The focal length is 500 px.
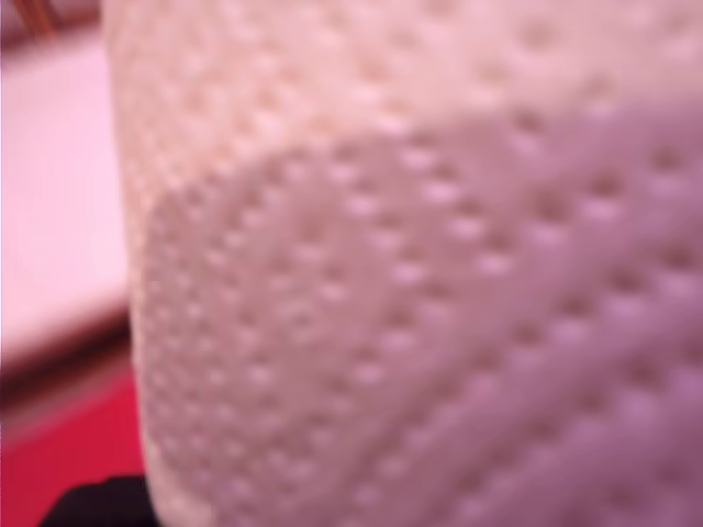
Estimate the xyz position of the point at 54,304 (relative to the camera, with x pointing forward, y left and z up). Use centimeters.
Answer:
(22.3, 13.6, -1.6)

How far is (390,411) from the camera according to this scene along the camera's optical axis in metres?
0.04

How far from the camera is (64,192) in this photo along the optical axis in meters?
0.25

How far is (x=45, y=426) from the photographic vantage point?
23.3cm

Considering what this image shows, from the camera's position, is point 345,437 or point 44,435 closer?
point 345,437

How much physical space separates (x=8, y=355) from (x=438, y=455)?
0.23 m

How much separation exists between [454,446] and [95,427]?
23.4 centimetres

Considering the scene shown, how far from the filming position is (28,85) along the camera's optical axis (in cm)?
26.8

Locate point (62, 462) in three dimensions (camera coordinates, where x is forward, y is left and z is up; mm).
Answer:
(216, 129, -84)

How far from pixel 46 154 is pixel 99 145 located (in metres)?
0.03

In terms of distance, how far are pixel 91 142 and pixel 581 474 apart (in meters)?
0.28

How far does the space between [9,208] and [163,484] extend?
0.24 m

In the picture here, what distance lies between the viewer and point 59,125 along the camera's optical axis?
0.26m

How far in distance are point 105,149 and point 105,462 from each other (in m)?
0.15

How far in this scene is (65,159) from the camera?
254 mm

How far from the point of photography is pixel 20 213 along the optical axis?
0.24 metres

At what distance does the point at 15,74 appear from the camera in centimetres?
26.9

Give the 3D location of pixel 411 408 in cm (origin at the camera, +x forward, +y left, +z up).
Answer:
(4.0, -0.4, -1.1)

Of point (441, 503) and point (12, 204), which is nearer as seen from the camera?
point (441, 503)

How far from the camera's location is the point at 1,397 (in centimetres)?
22.6
